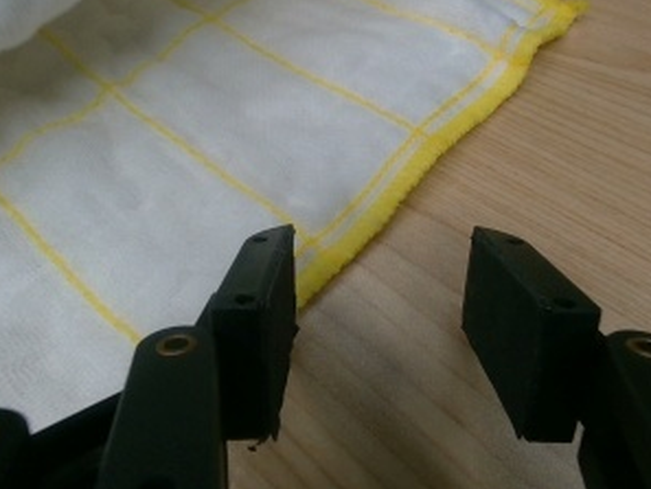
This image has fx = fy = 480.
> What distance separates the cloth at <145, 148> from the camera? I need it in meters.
0.145 m
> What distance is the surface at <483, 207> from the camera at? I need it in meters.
0.130 m
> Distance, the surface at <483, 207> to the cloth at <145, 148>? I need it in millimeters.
101 mm
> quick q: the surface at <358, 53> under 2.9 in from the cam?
no
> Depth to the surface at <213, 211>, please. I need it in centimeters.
13.3 cm
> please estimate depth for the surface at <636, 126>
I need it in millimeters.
142 mm
